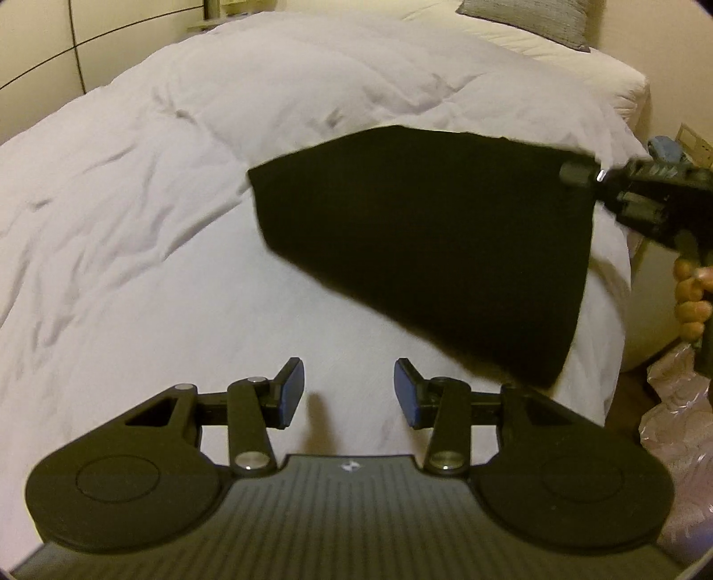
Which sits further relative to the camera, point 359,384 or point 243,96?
point 243,96

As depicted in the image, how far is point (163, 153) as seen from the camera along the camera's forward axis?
405 millimetres

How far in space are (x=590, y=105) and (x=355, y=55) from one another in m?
0.502

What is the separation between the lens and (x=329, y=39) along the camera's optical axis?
573mm

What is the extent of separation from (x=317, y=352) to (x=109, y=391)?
164 mm

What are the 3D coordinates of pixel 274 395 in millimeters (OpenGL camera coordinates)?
(-23, -34, -100)

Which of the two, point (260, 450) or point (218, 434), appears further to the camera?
point (218, 434)

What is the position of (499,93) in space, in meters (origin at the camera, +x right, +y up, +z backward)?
(0.293, 0.373, -0.517)

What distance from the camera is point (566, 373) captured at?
205mm

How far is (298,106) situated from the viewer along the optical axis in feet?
1.386

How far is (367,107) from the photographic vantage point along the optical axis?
0.453 metres

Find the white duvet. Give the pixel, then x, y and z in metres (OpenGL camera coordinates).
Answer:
(178, 222), at (-0.185, 0.070, -0.326)

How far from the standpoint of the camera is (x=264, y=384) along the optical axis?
104 millimetres

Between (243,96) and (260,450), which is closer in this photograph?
(260,450)

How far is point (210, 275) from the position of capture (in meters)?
0.274

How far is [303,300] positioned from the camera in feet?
0.821

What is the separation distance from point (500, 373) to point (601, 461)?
0.168m

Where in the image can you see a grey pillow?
(530, 17)
